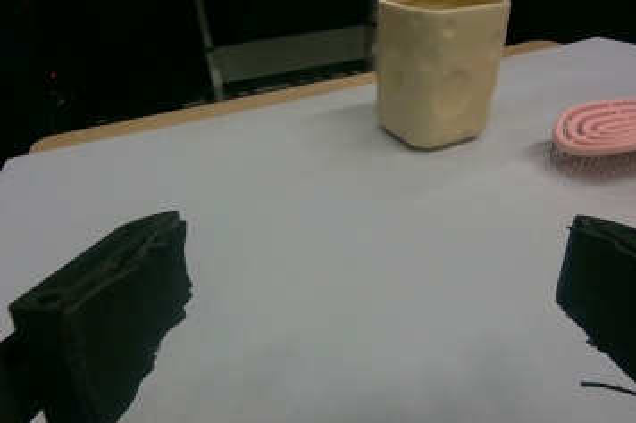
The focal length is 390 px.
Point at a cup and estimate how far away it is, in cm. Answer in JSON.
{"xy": [440, 34], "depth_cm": 27.5}
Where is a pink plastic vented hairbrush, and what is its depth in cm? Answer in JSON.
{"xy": [619, 136], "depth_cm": 29.0}
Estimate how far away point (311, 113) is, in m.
0.415
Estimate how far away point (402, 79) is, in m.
0.311
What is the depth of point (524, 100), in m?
0.419
